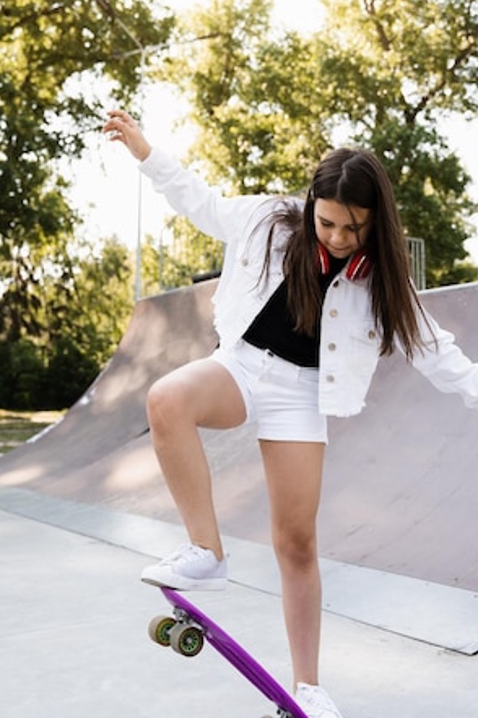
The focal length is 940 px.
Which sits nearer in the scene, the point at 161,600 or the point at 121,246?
the point at 161,600

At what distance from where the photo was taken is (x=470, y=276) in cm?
2888

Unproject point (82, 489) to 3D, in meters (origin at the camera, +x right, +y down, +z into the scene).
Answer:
(-1.23, 1.02, 7.46)

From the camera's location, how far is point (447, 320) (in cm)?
562

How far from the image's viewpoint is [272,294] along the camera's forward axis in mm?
2487

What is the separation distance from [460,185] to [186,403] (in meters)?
21.7

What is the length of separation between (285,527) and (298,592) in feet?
0.66

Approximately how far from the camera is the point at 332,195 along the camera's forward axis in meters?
2.35

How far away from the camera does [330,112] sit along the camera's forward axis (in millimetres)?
24980

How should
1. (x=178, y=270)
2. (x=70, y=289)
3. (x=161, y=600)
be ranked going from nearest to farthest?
(x=161, y=600) < (x=178, y=270) < (x=70, y=289)

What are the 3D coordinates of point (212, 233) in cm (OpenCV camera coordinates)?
(-8, -36, 264)

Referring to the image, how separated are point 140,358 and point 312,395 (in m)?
7.46

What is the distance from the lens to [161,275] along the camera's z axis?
12.8 m

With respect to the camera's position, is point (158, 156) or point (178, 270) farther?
point (178, 270)

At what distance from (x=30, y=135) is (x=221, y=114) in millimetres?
7858

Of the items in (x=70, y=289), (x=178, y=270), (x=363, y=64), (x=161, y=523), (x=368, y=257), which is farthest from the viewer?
(x=70, y=289)

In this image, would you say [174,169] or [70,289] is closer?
[174,169]

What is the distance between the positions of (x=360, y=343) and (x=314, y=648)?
85 centimetres

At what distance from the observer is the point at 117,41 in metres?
23.2

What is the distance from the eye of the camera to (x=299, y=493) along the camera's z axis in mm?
2463

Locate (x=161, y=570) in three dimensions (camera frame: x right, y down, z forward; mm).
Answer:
(-182, 501, 2266)

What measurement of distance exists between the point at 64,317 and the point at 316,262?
2961cm

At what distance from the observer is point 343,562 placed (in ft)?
14.8
